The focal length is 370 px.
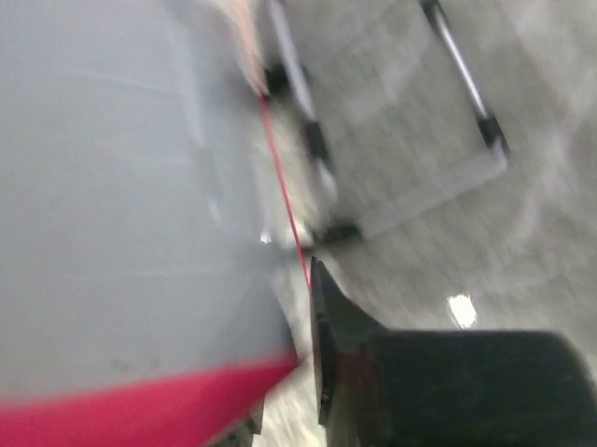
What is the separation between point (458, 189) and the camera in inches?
8.98

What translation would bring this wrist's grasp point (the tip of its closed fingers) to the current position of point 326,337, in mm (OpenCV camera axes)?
(10, 6, -71)

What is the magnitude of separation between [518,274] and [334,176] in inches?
5.89

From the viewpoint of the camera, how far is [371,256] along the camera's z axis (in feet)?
0.882

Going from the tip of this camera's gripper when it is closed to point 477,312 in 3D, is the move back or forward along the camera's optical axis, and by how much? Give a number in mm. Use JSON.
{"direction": "forward", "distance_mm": 68}

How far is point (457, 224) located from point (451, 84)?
0.091 meters

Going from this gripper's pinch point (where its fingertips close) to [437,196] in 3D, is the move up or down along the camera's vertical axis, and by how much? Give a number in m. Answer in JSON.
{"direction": "up", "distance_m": 0.035}

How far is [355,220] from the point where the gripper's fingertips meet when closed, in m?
0.139

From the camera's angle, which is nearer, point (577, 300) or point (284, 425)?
point (577, 300)

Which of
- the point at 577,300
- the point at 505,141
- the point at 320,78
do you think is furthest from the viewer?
the point at 320,78

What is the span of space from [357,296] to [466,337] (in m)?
0.248

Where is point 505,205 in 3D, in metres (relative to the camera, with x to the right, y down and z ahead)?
(0.115, -0.009, 0.209)

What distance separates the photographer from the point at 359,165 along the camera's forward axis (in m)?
0.281

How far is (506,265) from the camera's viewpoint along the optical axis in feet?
0.681

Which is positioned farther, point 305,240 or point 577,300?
point 305,240

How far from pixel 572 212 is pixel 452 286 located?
2.99 inches

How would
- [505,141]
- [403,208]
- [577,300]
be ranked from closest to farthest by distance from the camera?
[577,300] < [505,141] < [403,208]

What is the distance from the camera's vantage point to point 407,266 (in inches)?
9.82

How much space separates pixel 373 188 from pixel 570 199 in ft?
0.397

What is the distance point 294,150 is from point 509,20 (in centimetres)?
18.3

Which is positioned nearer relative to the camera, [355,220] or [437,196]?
[437,196]

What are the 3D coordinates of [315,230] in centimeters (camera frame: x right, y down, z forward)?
(0.8, 0.7, 30.7)

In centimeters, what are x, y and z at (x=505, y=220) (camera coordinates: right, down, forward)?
(11.4, -0.1, 20.9)

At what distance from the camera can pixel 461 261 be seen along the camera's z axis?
0.738 ft

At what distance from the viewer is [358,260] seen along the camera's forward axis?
27.7 cm

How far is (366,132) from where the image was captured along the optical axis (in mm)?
278

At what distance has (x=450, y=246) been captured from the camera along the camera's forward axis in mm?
230
